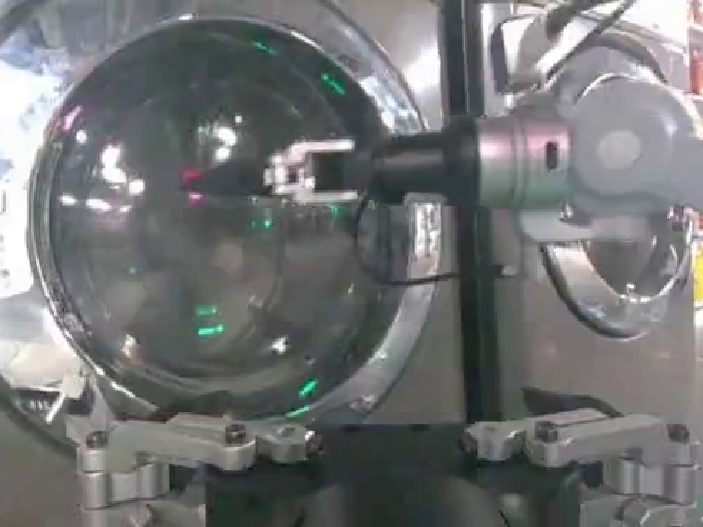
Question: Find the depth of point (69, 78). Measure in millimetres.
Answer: 430 mm

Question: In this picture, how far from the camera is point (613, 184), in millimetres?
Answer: 295 mm

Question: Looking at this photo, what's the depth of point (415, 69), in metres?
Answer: 0.658 m

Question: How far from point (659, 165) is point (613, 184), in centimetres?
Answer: 2.8 cm

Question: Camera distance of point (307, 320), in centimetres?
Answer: 57.5 cm

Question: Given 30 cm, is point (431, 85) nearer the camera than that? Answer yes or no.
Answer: no

